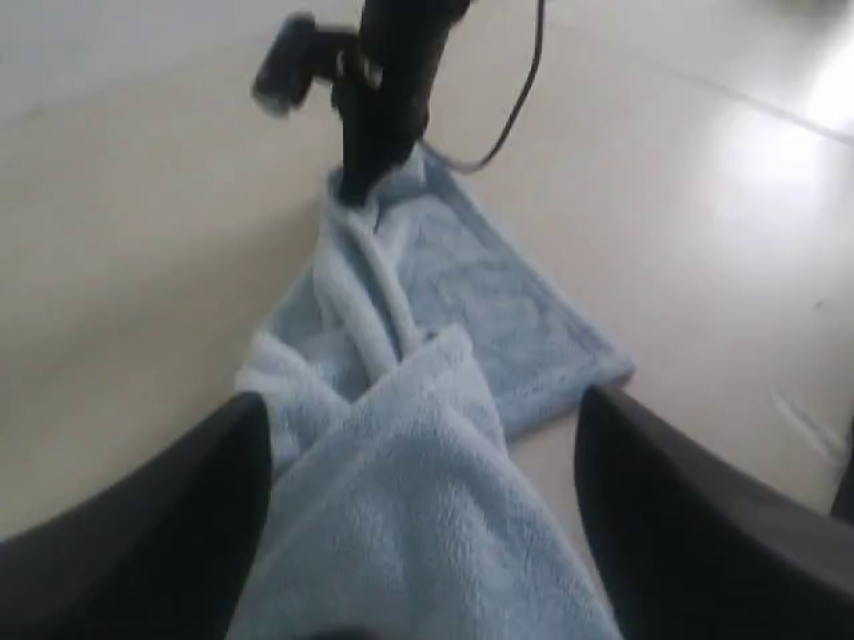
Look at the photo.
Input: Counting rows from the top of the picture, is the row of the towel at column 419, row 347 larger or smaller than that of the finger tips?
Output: smaller
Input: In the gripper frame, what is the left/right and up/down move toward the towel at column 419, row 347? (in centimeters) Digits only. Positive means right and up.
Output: -0.4, -9.1
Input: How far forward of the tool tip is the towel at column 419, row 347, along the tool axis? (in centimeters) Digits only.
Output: 23.9
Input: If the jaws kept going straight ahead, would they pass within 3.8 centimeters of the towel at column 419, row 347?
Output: no
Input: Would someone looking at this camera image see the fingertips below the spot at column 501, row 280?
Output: yes
